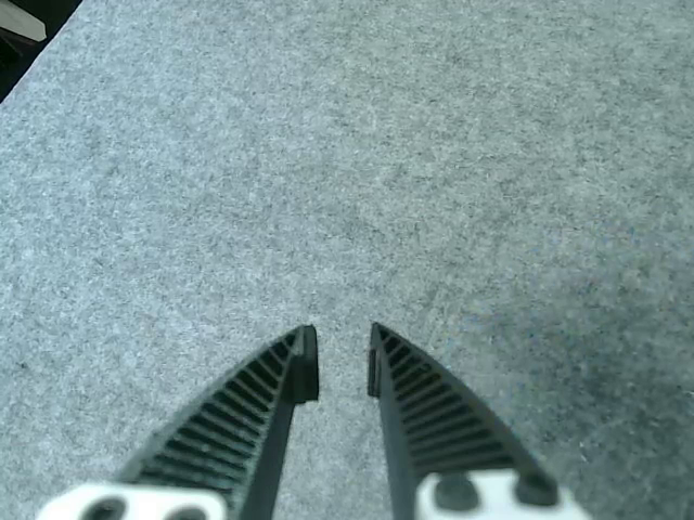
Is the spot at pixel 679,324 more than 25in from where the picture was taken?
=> No.
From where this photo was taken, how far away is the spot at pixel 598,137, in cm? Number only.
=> 31
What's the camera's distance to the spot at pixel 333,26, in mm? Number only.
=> 373
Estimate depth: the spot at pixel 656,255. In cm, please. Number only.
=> 29
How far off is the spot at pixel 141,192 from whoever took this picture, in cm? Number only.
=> 35
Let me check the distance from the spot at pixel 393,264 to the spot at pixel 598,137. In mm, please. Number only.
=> 155
